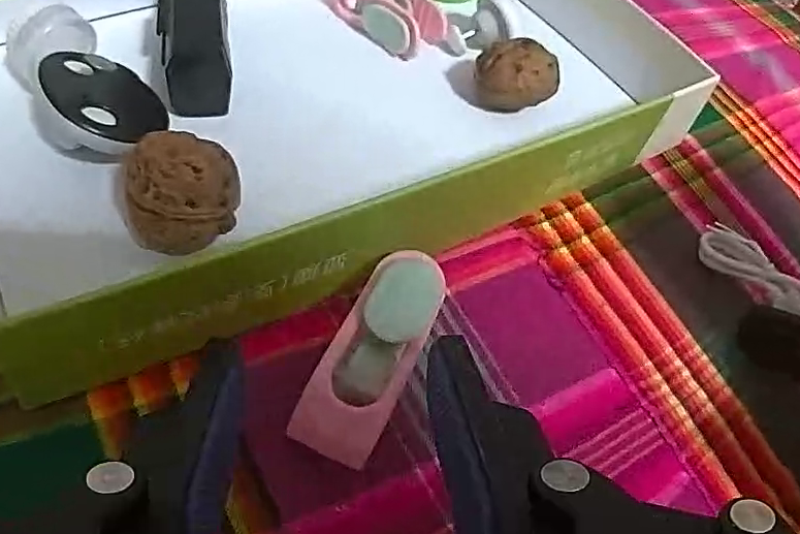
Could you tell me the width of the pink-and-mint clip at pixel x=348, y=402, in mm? 18 mm
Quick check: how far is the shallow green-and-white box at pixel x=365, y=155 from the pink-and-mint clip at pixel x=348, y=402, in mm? 84 mm
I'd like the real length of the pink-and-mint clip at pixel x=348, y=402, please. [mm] 50 mm
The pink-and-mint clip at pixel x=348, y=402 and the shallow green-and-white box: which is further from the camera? The shallow green-and-white box
